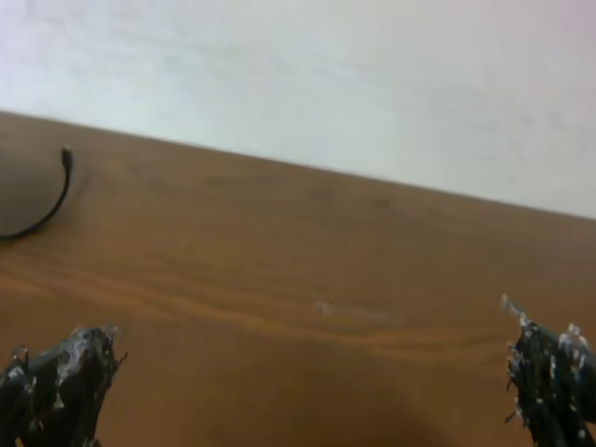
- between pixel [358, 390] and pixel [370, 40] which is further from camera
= pixel [370, 40]
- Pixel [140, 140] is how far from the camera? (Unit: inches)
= 23.1
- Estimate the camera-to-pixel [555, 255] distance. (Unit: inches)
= 19.5
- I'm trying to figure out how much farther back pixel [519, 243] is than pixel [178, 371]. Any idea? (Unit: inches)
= 8.9
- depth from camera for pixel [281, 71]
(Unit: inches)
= 20.9
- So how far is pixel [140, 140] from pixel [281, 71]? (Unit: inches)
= 9.0
